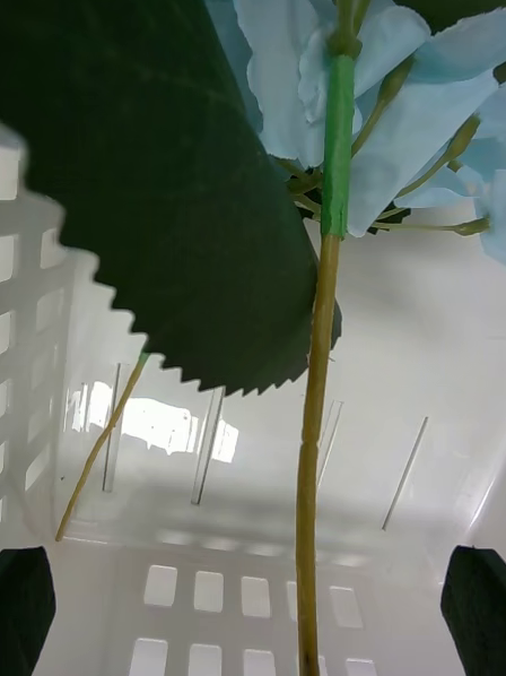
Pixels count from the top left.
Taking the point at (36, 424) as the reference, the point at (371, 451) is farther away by 3.6 cm.
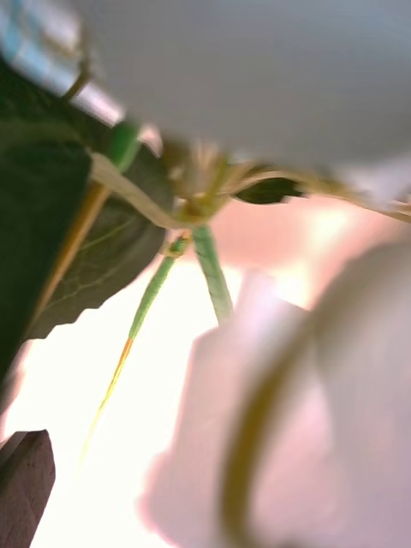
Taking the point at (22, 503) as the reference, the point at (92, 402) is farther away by 9.7 cm.
